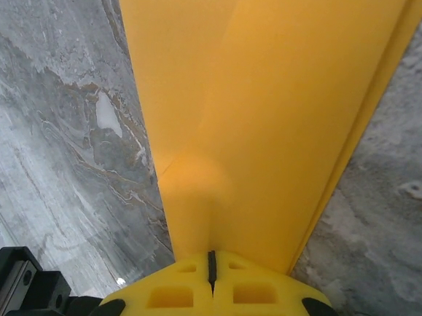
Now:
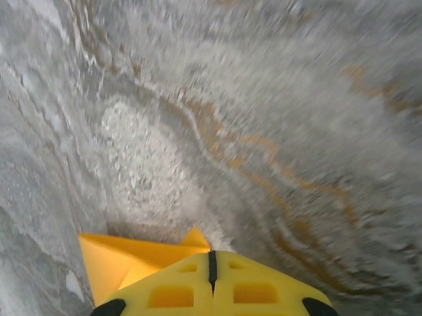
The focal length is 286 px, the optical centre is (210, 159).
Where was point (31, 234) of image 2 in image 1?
[49, 64]
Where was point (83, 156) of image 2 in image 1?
out of view
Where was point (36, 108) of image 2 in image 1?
out of view
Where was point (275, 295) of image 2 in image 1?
on the gripper
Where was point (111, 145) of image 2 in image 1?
out of view
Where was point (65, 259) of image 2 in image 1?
[93, 76]
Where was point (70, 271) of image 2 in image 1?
[100, 94]
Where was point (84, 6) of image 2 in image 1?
out of view
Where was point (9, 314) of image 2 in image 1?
[46, 193]
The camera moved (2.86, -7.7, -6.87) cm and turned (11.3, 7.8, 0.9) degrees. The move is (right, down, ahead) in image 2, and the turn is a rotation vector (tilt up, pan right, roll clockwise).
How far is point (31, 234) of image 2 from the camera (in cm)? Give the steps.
Match in image 1: (49, 64)
Lens distortion: small
With the camera's turn undone = (49, 64) rotated by (-11.3, -7.8, -0.9) degrees = (1, 121)
Disparity in y = 121 − 234 = -113 px
Pixels from centre = 121 − 159 = -38 px
Depth = (focal length × move down − pixels from centre × move ahead) ÷ disparity = (286 × (-7.7) − (-38) × (-6.87)) ÷ (-113) = (-2202.2 − 261.06) ÷ (-113) = -2463.26 ÷ (-113) = 21.8 cm
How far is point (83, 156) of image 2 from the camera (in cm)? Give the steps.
Match in image 1: out of view, so can't triangulate
Depth ≈ 15.3 cm
